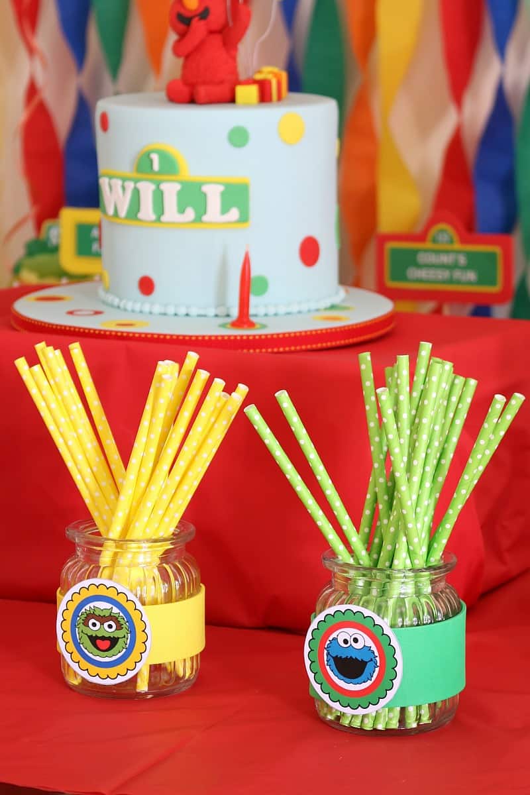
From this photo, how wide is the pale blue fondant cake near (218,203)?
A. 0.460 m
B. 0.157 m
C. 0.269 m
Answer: B.
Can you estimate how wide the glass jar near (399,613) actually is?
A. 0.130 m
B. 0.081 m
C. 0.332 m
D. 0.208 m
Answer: B.
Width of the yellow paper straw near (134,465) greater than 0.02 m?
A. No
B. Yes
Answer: A.
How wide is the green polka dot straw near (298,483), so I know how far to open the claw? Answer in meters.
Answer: 0.006 m
